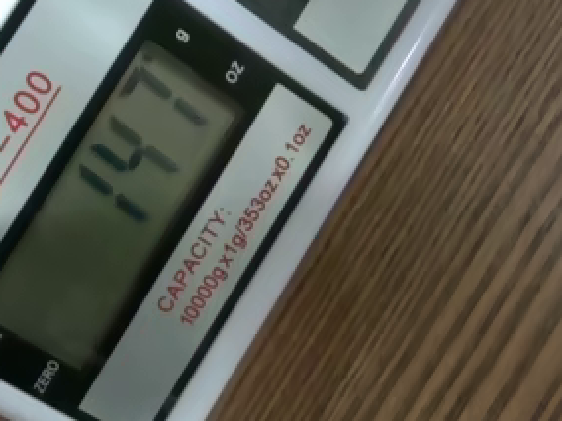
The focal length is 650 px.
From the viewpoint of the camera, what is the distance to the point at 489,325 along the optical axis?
13.8 cm

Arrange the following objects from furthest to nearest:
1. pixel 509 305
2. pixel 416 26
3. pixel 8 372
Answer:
1. pixel 509 305
2. pixel 416 26
3. pixel 8 372

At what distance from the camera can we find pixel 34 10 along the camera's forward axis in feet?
0.319

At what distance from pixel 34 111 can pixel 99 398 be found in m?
0.047

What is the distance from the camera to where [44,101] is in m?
0.098

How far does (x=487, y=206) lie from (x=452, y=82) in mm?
26

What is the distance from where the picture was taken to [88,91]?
100 millimetres

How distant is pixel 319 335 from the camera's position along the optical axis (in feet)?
0.424

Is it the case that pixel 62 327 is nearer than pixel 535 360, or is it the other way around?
pixel 62 327

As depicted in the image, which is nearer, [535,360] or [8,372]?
[8,372]

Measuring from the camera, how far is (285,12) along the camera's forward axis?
111 millimetres

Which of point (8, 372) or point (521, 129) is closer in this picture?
point (8, 372)

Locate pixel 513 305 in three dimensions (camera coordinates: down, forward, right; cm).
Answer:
(2.0, 13.9, 4.7)

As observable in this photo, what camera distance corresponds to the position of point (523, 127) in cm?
14.1

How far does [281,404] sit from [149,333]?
0.037m

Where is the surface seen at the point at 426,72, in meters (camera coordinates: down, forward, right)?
(-0.028, 0.137, 0.029)

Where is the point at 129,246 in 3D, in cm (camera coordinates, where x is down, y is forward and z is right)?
(0.6, 10.3, -2.5)

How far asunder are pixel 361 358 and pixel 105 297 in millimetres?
56

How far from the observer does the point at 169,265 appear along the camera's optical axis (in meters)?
0.105

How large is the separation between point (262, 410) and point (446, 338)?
41 millimetres

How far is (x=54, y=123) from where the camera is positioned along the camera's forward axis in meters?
0.098

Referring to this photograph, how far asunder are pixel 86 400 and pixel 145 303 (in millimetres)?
19

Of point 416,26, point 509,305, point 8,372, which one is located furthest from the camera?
point 509,305
